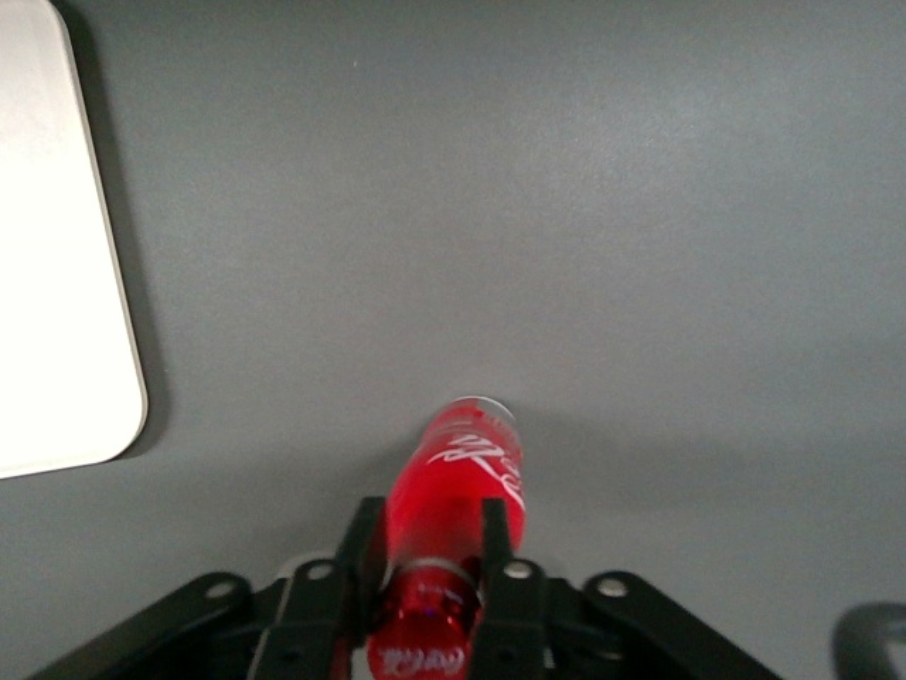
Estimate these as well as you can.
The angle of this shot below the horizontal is 85 deg.
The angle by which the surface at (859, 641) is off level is 0 deg.
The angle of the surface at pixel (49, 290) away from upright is 90 deg.
